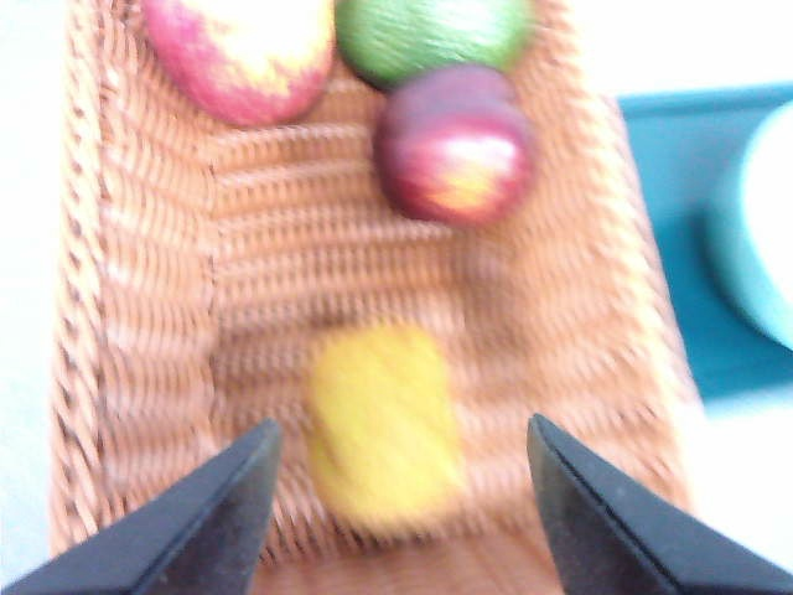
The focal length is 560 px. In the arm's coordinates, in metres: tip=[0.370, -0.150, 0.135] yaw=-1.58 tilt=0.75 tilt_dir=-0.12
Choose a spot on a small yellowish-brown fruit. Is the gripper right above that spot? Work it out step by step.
Small yellowish-brown fruit: pixel (382, 428)
Where the gripper would land: (392, 462)
Gap right in the image ~ -0.003 m
Gap up in the image ~ 0.010 m
Image right, in the arm's axes = (cos(yaw), sin(yaw)) = (cos(-1.58), sin(-1.58)) = (-0.009, -1.000)
Image up, in the arm's axes = (-sin(yaw), cos(yaw)) = (1.000, -0.009)
Move = gap right * image right + gap up * image up = -0.003 * (-0.009, -1.000) + 0.010 * (1.000, -0.009) = (0.010, 0.003) m
Goal = tip + move = (0.370, -0.150) + (0.010, 0.003) = (0.380, -0.147) m
Distance to move = sqrt(0.010**2 + 0.003**2) = 0.010 m
Lined up (within 0.02 m)? 0.010 < 0.02, so yes
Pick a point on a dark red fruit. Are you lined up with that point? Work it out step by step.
Dark red fruit: pixel (455, 144)
Where the gripper would land: (392, 462)
Gap right in the image ~ 0.022 m
Gap up in the image ~ 0.108 m
Image right, in the arm's axes = (cos(yaw), sin(yaw)) = (cos(-1.58), sin(-1.58)) = (-0.009, -1.000)
Image up, in the arm's axes = (-sin(yaw), cos(yaw)) = (1.000, -0.009)
Move = gap right * image right + gap up * image up = 0.022 * (-0.009, -1.000) + 0.108 * (1.000, -0.009) = (0.108, -0.023) m
Goal = tip + move = (0.370, -0.150) + (0.108, -0.023) = (0.478, -0.173) m
Distance to move = sqrt(0.108**2 + (-0.023)**2) = 0.110 m
Lined up (within 0.02 m)? 0.110 >= 0.02, so no
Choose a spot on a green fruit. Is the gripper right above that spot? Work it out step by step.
Green fruit: pixel (428, 31)
Where the gripper would land: (392, 462)
Gap right in the image ~ 0.014 m
Gap up in the image ~ 0.161 m
Image right, in the arm's axes = (cos(yaw), sin(yaw)) = (cos(-1.58), sin(-1.58)) = (-0.009, -1.000)
Image up, in the arm's axes = (-sin(yaw), cos(yaw)) = (1.000, -0.009)
Move = gap right * image right + gap up * image up = 0.014 * (-0.009, -1.000) + 0.161 * (1.000, -0.009) = (0.161, -0.015) m
Goal = tip + move = (0.370, -0.150) + (0.161, -0.015) = (0.531, -0.165) m
Distance to move = sqrt(0.161**2 + (-0.015)**2) = 0.162 m
Lined up (within 0.02 m)? 0.162 >= 0.02, so no
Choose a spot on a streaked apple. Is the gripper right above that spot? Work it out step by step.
Streaked apple: pixel (242, 56)
Where the gripper would land: (392, 462)
Gap right in the image ~ -0.055 m
Gap up in the image ~ 0.138 m
Image right, in the arm's axes = (cos(yaw), sin(yaw)) = (cos(-1.58), sin(-1.58)) = (-0.009, -1.000)
Image up, in the arm's axes = (-sin(yaw), cos(yaw)) = (1.000, -0.009)
Move = gap right * image right + gap up * image up = -0.055 * (-0.009, -1.000) + 0.138 * (1.000, -0.009) = (0.138, 0.054) m
Goal = tip + move = (0.370, -0.150) + (0.138, 0.054) = (0.508, -0.096) m
Distance to move = sqrt(0.138**2 + 0.054**2) = 0.148 m
Lined up (within 0.02 m)? 0.148 >= 0.02, so no
